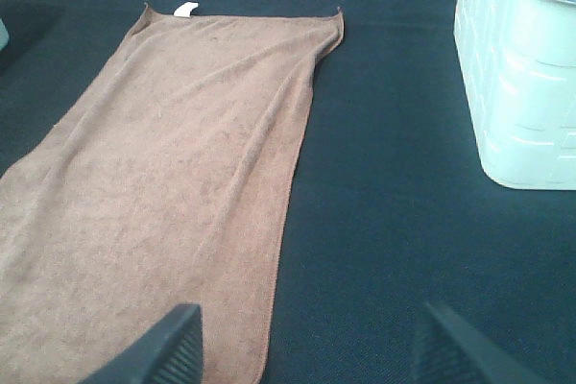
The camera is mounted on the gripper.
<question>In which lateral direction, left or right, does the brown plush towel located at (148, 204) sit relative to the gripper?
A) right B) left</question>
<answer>B</answer>
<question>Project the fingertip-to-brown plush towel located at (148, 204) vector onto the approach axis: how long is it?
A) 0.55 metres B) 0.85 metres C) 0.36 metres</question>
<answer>C</answer>
